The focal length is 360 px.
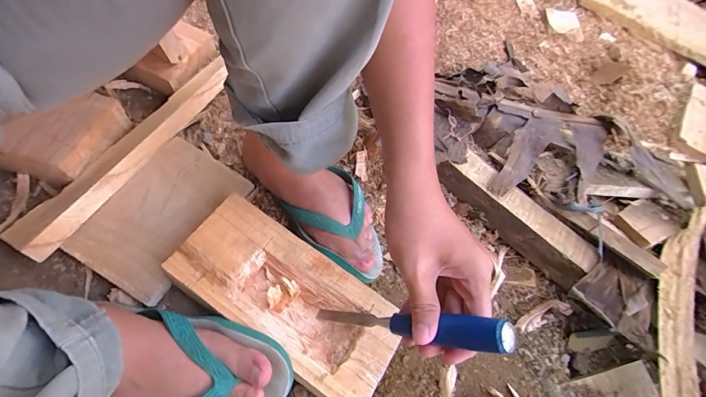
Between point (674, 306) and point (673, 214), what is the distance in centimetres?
14.3

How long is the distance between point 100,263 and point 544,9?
0.864 metres

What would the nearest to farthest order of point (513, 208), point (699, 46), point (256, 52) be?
point (256, 52) → point (513, 208) → point (699, 46)

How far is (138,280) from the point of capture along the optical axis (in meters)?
0.408

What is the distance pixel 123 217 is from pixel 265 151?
7.53 inches

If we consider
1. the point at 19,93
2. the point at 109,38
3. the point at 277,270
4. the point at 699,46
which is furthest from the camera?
the point at 699,46

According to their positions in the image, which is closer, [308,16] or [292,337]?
[308,16]

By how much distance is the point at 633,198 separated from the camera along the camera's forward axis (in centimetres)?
52.6

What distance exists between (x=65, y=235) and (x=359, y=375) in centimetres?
36.6

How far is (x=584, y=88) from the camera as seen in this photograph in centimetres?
64.4

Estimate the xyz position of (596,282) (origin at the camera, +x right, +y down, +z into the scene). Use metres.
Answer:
(0.320, 0.110, 0.470)

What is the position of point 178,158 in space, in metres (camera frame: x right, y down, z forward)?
(-0.236, -0.054, 0.485)

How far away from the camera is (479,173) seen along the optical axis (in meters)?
0.491

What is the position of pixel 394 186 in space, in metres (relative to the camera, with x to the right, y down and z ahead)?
(0.034, -0.010, 0.292)

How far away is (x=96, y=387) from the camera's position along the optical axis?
0.244 metres

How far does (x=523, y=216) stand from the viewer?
0.484 metres

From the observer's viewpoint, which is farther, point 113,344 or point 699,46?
point 699,46

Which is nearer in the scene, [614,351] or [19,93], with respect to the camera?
[19,93]

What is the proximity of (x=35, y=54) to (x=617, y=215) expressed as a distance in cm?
66.4

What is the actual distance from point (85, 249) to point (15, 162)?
161 mm

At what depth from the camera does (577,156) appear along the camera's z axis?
530 mm

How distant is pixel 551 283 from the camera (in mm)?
528

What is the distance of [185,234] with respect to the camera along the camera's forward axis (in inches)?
17.40
